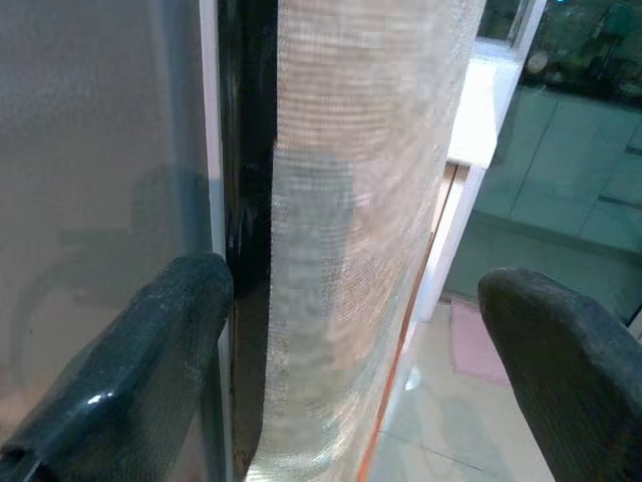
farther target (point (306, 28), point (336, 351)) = point (336, 351)
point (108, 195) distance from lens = 103 mm
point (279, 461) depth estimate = 139 mm
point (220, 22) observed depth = 69 mm
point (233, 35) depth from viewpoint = 69 mm
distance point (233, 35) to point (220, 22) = 3 mm
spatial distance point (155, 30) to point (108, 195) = 44 mm
